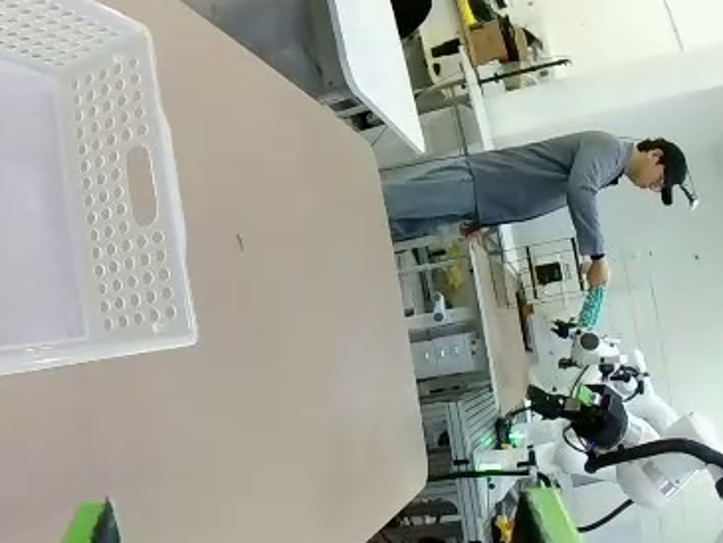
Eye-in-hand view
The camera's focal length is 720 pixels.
the spot at 317,187 depth (meters):
1.2
the spot at 712,264 z-depth (meters):
4.7
distance between the spot at 278,318 and the spot at 626,312 (meters):
4.3
more remote of the spot at 626,312 and the spot at 278,318:
spot at 626,312
